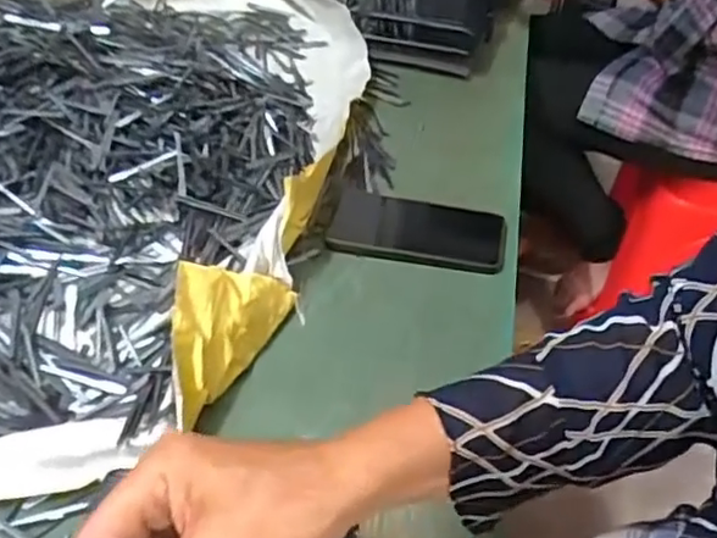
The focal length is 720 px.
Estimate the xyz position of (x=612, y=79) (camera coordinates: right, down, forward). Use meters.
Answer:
(0.351, -0.260, 0.958)

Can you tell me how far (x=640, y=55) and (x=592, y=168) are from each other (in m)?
0.270

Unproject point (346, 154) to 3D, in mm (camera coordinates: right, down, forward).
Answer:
(-10, -123, 777)

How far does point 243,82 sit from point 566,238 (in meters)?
0.816

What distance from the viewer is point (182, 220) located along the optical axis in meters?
0.678

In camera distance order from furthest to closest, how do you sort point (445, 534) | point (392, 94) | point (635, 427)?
1. point (392, 94)
2. point (445, 534)
3. point (635, 427)

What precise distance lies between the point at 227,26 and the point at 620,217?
79.1cm

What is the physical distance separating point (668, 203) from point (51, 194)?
81.8cm

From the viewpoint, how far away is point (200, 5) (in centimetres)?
100.9

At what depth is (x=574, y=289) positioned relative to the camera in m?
1.246

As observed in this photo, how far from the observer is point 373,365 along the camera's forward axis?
1.926 ft

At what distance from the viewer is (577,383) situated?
354mm

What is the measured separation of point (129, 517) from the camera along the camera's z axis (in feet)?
1.002

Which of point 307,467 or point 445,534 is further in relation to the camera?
point 445,534

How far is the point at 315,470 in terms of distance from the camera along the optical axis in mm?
308

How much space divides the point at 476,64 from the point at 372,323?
0.432 m

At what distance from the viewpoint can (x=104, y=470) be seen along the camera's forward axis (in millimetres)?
502

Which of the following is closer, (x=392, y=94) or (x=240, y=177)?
(x=240, y=177)

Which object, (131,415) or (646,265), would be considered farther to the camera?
(646,265)

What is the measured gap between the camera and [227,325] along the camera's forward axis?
550mm

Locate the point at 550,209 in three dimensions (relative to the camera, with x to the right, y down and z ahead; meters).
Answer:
(0.363, -0.113, 1.323)

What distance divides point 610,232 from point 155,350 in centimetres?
103.9

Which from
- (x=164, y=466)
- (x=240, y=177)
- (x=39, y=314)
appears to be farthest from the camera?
(x=240, y=177)
